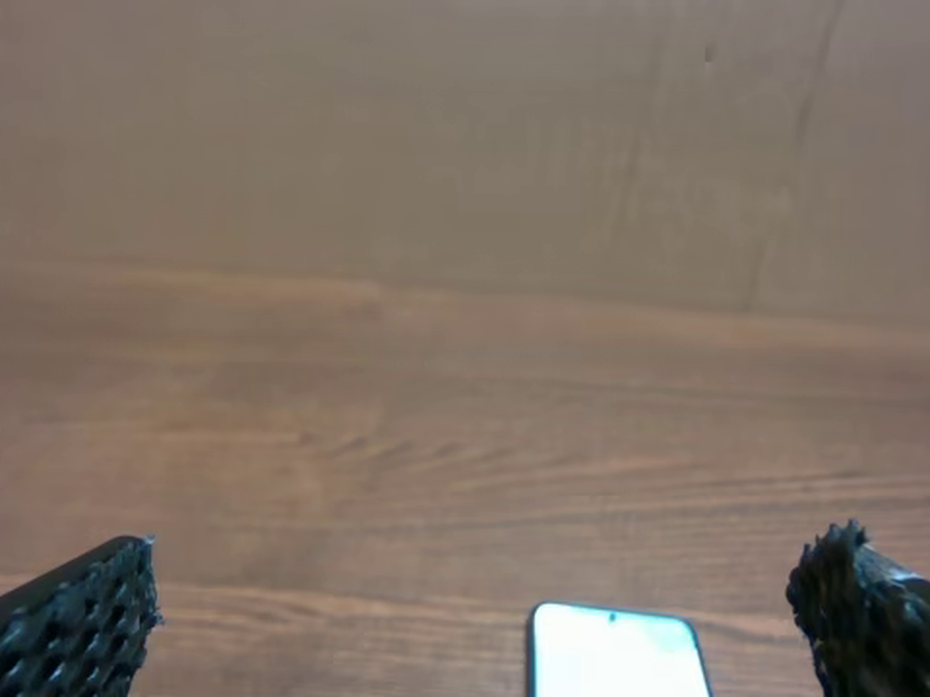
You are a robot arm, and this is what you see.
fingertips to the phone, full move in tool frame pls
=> Right: 2.6 inches, down: 6.6 inches and forward: 4.6 inches
